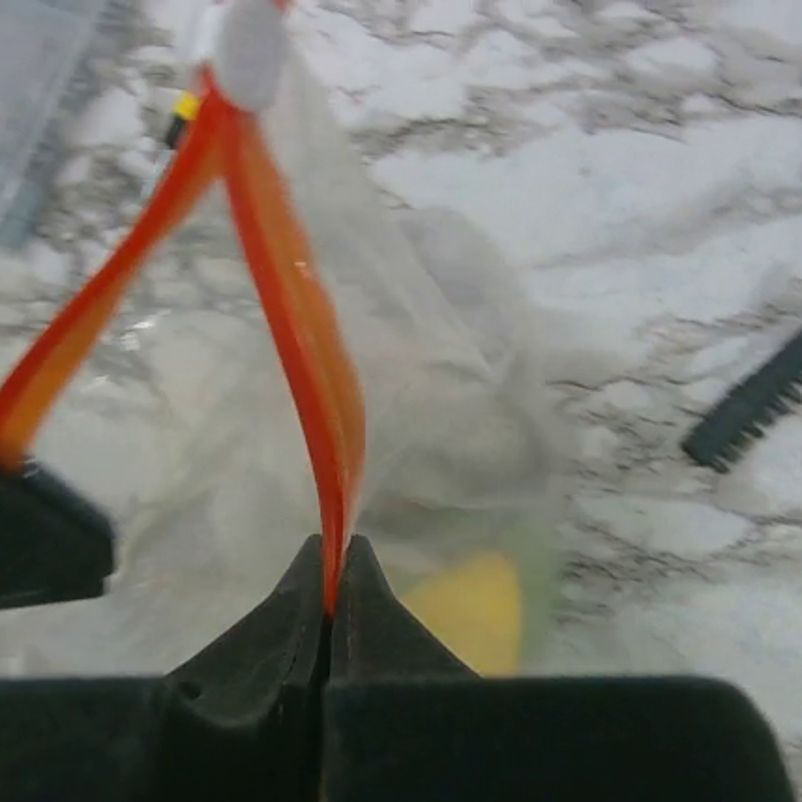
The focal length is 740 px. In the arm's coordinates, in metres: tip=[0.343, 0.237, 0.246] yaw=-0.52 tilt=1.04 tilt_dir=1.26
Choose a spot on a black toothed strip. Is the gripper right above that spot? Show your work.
Black toothed strip: at (780, 385)
Going straight down, the gripper lands at: (514, 552)
Error right in the image: about 0.121 m
Error up in the image: about 0.072 m
Image right, in the arm's axes = (cos(yaw), sin(yaw)) = (cos(-0.52), sin(-0.52)) = (0.868, -0.497)
Image up, in the arm's axes = (-sin(yaw), cos(yaw)) = (0.497, 0.868)
Move = error right * image right + error up * image up = 0.121 * (0.868, -0.497) + 0.072 * (0.497, 0.868) = (0.141, 0.002) m
Target = tip + move = (0.343, 0.237) + (0.141, 0.002) = (0.484, 0.239) m
Length of the move = sqrt(0.141^2 + 0.002^2) = 0.141 m
Lined up (within 0.02 m)? 0.141 >= 0.02, so no
